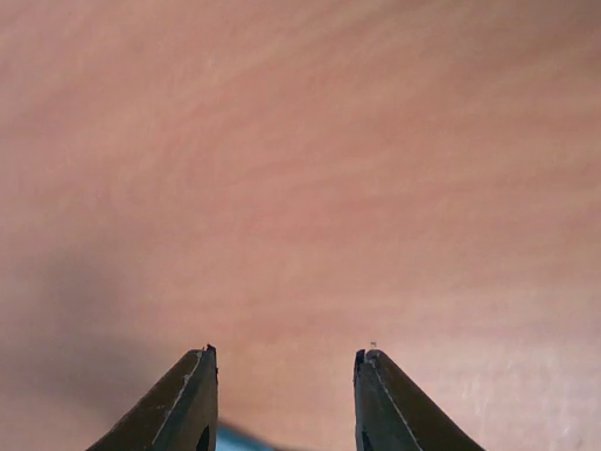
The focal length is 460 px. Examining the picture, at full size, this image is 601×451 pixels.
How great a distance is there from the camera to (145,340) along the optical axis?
0.34m

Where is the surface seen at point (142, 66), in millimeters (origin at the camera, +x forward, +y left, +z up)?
(284, 100, 101)

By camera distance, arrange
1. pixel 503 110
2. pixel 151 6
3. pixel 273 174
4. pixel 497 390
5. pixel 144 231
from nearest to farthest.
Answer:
pixel 503 110 → pixel 497 390 → pixel 273 174 → pixel 151 6 → pixel 144 231

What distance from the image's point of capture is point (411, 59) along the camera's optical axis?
189mm

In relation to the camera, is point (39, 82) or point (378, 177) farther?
point (39, 82)

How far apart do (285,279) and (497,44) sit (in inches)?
5.94

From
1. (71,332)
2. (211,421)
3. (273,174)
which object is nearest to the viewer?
(211,421)

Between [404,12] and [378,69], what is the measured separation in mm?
25

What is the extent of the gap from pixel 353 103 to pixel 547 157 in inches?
3.26

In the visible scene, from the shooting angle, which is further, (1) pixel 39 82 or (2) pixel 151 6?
(1) pixel 39 82

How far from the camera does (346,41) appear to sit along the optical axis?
20.4cm

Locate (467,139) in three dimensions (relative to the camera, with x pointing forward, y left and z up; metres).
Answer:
(0.184, -0.066, 0.034)

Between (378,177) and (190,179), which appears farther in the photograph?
(190,179)

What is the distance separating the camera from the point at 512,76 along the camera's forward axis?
0.557 ft

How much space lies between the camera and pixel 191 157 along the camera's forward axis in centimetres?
27.5

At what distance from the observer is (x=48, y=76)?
34.9cm

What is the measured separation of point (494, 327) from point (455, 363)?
0.084 ft

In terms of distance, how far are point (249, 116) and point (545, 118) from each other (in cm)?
14.0

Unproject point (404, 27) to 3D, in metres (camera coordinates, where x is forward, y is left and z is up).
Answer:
(0.188, -0.043, 0.082)

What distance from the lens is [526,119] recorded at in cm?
17.0

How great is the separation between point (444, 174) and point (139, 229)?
0.22 metres

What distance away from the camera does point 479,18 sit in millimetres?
172

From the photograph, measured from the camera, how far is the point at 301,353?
25.7 centimetres
